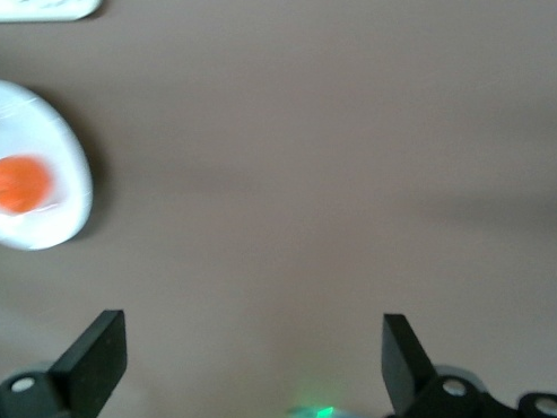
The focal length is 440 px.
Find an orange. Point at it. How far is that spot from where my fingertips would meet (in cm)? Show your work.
Where the fingertips would meet: at (257, 323), depth ≈ 16.4 cm
Orange: at (16, 182), depth ≈ 53.2 cm
Forward = object depth − fingertip depth = 53.2 − 16.4 = 36.8 cm
Right of the fingertips ≈ -32.1 cm
Down from the fingertips ≈ -3.8 cm
Total distance = √(forward² + right² + down²) = √(36.8² + (-32.1)² + (-3.8)²) = 49.0 cm
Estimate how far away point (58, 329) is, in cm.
70.3
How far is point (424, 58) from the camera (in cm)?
41.3
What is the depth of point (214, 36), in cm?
46.0
